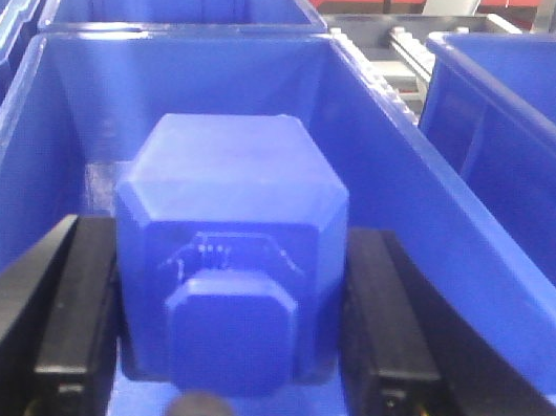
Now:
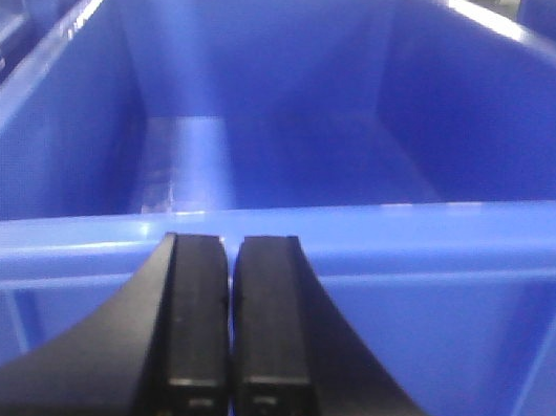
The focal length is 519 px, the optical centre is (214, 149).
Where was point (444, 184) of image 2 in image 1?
hidden
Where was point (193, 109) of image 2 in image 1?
[132, 152]
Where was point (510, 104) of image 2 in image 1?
[409, 205]
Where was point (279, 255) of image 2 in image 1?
on the gripper
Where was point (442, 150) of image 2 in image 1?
[355, 217]
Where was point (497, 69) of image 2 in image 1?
[401, 169]
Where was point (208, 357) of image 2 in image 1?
on the gripper
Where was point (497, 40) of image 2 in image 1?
[402, 143]
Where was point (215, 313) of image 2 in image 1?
on the gripper
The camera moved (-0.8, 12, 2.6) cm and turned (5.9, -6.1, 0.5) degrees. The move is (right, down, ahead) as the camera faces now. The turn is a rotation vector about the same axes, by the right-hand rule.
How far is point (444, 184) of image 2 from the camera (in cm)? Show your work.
Match in image 1: hidden, so can't triangulate
Depth: about 47.1 cm
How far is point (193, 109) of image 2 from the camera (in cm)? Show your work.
Match in image 1: (132, 152)
Lens distortion: small
Without the rotation = (132, 152) rotated by (-5.9, 6.1, -0.5) degrees = (188, 206)
Disparity in y = 206 - 109 = 97 px
Pixels from centre = 206 - 149 = 57 px
Depth = (focal length * move down - pixels from centre * move ahead) / disparity = (519 * 12 - 57 * 2.6) / 97 = (6228 - 148.2) / 97 = 6079.8 / 97 = 62.7 cm
